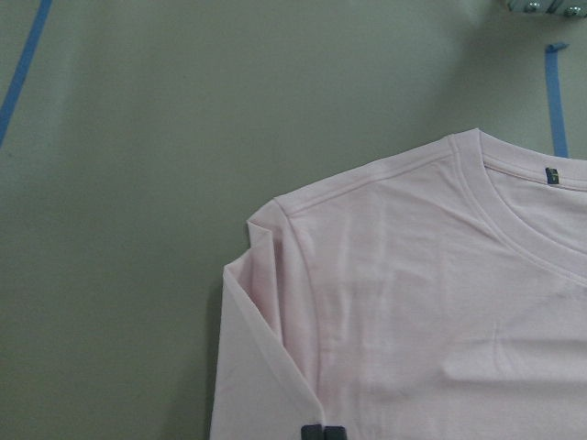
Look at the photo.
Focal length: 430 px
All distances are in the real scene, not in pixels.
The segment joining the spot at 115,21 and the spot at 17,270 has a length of 199mm.
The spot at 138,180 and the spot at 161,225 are 37mm apart.
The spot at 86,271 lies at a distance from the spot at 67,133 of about 102mm.
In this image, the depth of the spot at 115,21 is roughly 329mm.
